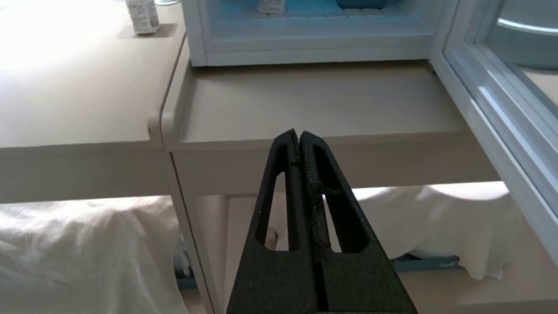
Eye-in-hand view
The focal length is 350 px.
Prompt: Depth to the cup at (142,12), please. Give it in metres. No need to be exact.
Response: About 0.61 metres.

Prompt: how far past the door at (520,145) is point (532,248), depth-wise
Give it in metres. No need to be exact.
Response: About 0.56 metres.

Prompt: Camera distance of point (106,5)? Give it in metres. No need to be exact.
Response: About 0.76 metres.

Prompt: How much distance separates the camera from point (428,287)? Give it in metres. No need to be exact.
Response: About 0.80 metres.

